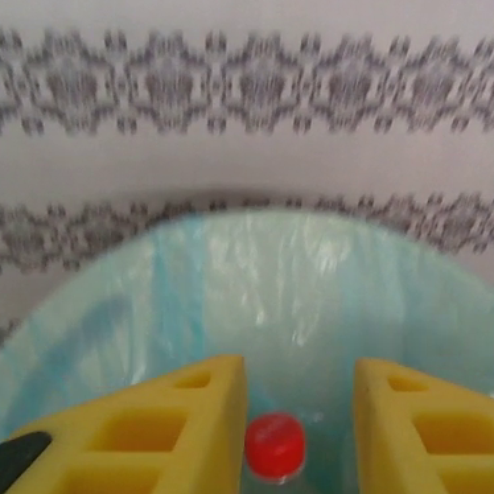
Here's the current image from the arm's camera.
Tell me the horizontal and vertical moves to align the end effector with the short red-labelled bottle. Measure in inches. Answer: Left: 0.5 inches / down: 5.7 inches
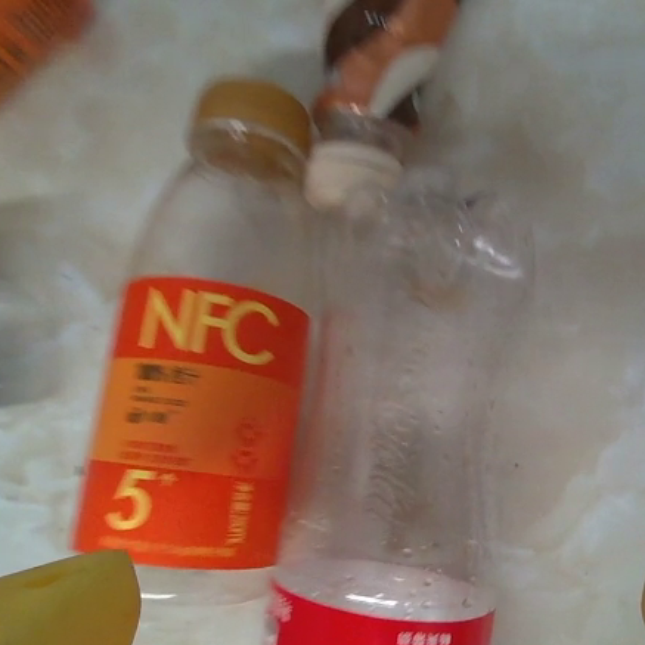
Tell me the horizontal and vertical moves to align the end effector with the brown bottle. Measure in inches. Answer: Left: 0.1 inches / up: 3.3 inches
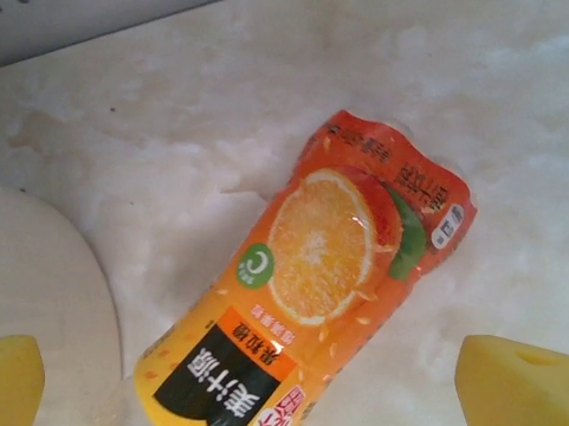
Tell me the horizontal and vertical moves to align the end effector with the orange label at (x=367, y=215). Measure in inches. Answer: Right: 1.4 inches / up: 0.0 inches
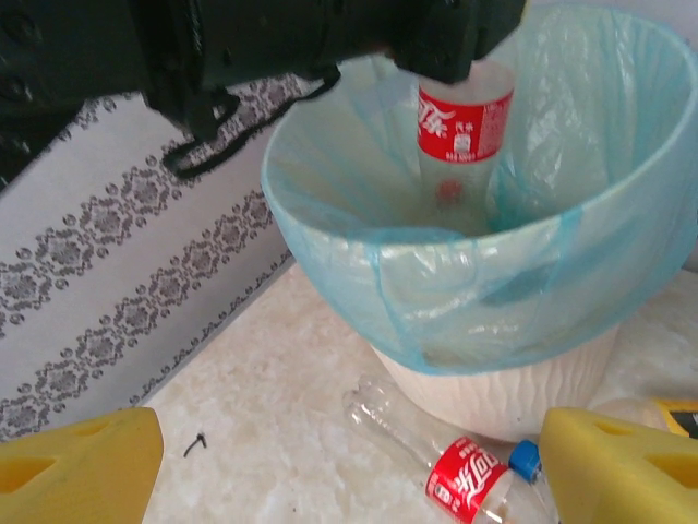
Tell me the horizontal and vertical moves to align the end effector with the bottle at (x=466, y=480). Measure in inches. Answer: Right: 3.7 inches / down: 9.0 inches
